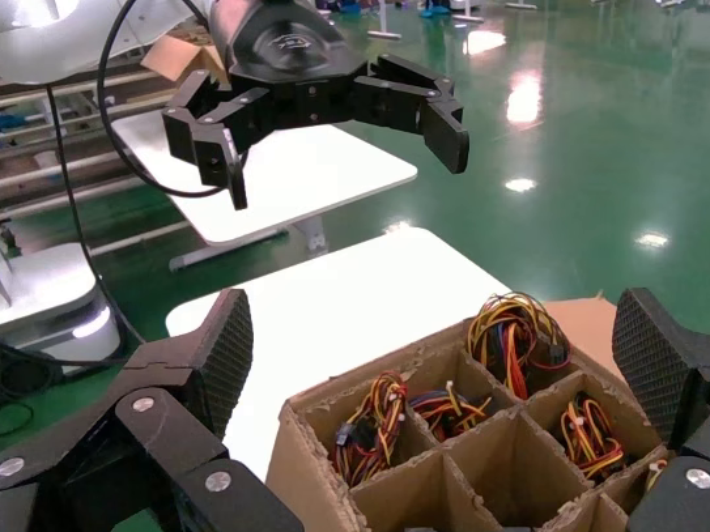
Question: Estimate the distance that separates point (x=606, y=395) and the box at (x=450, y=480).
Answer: About 0.16m.

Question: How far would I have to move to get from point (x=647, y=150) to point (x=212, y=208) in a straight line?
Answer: About 2.42m.

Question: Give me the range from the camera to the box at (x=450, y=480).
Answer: About 0.44m.

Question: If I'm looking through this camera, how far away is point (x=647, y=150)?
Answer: About 2.91m.

